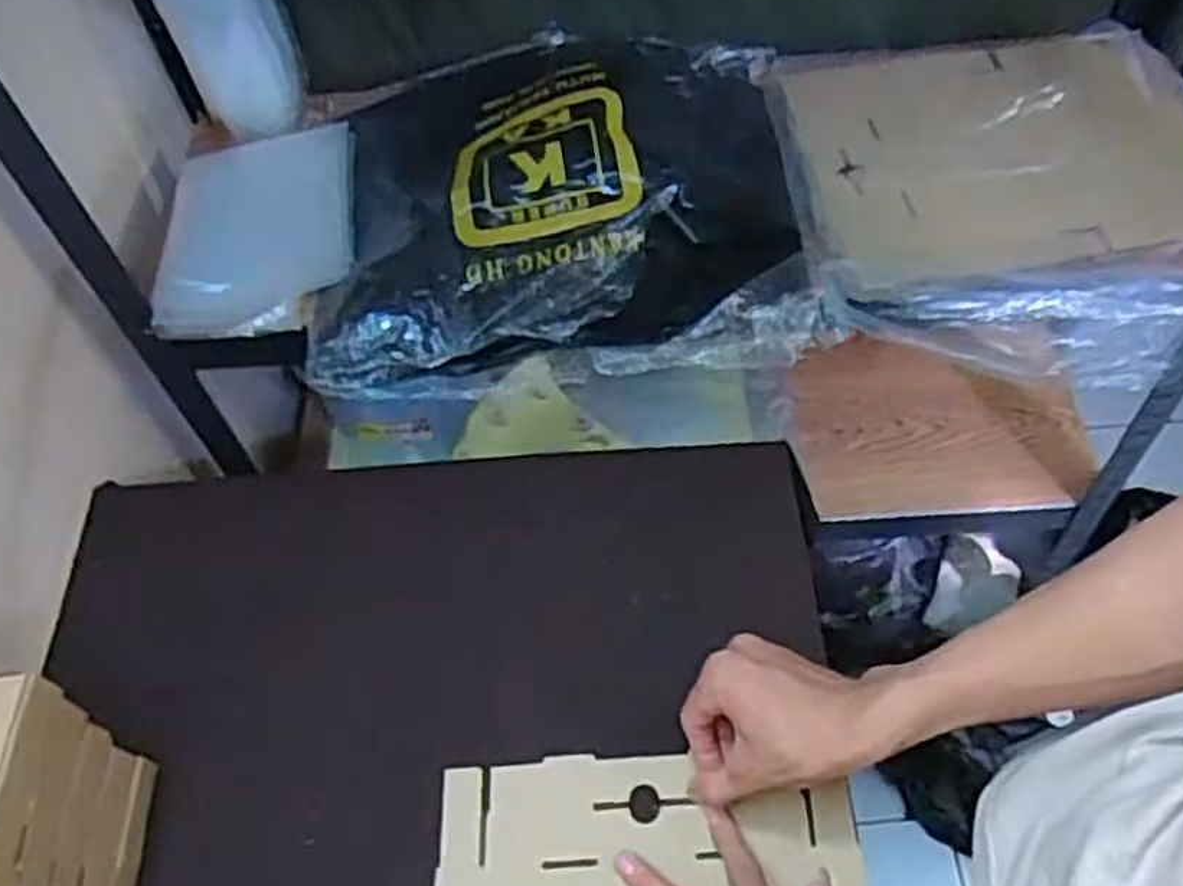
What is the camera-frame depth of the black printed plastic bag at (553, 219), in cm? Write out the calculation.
Edge pixels: (313, 310), (803, 233)
True size across the line of sight ≈ 40.8 cm
Size in the image = √((803 − 313)² + (310 − 233)²) = 496 px
Focal length ≈ 990 px
Depth = focal length × true size ÷ size in the image = 990 × 40.8 ÷ 496 = 81.4 cm
